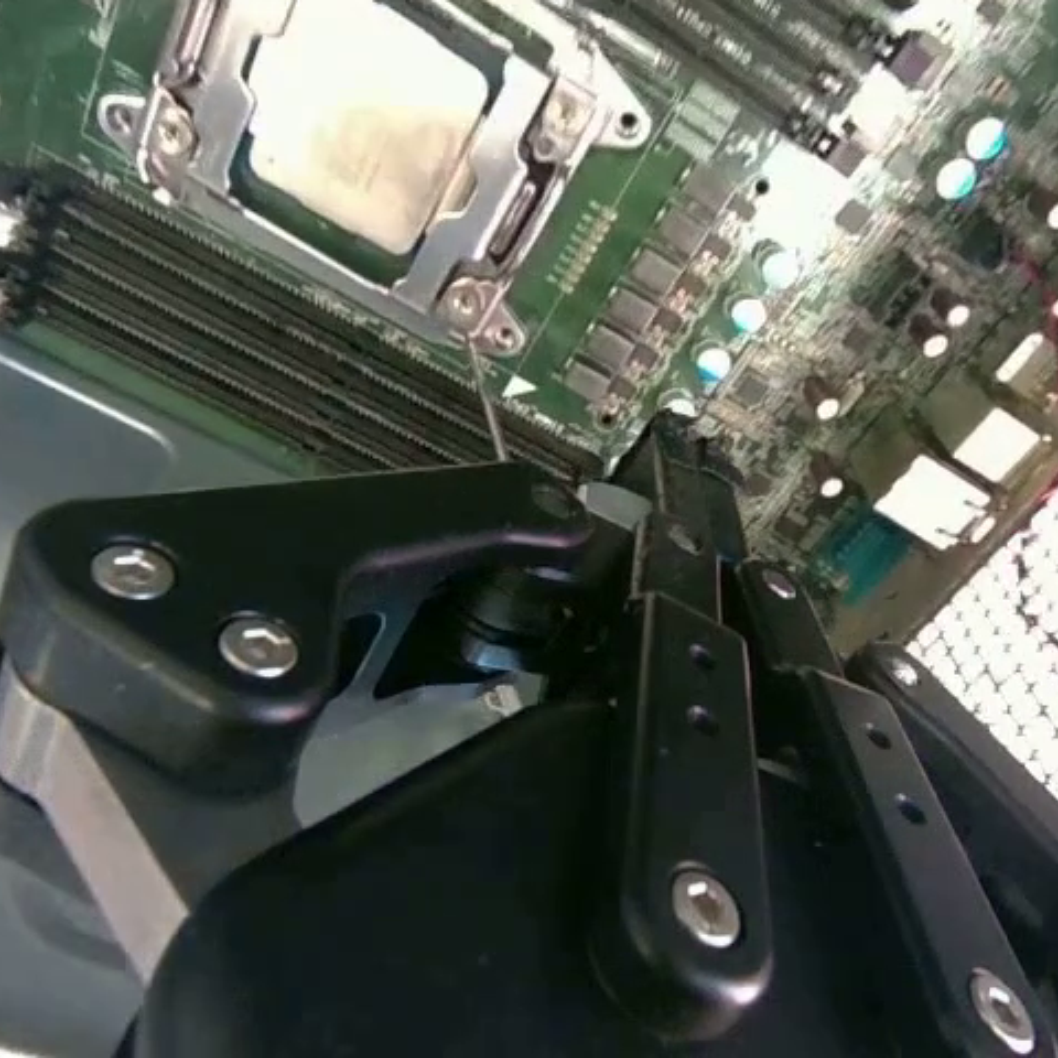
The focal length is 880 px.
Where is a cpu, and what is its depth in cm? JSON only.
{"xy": [366, 122], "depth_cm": 17.9}
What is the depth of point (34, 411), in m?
0.200
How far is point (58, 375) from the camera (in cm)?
21.1
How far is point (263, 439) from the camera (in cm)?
22.4
